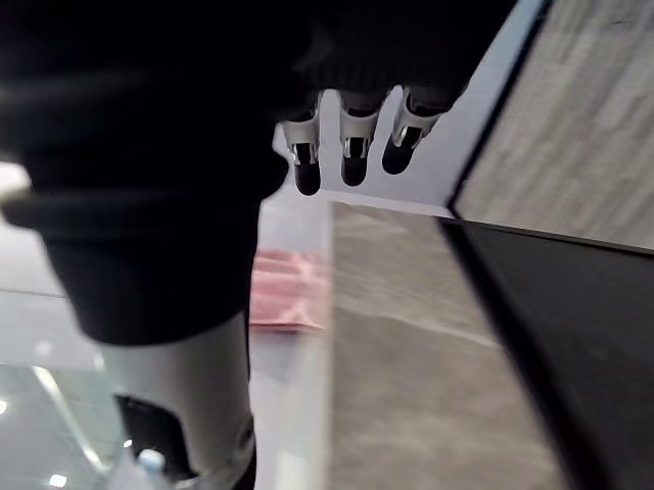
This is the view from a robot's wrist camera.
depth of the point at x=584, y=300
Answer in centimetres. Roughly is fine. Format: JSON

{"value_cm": 31}

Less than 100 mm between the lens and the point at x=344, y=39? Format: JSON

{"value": true}

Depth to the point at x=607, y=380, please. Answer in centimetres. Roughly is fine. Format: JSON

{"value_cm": 23}

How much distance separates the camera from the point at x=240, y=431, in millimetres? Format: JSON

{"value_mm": 86}

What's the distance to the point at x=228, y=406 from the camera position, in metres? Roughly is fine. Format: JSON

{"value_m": 0.08}

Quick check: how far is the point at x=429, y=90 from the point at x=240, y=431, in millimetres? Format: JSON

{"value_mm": 105}

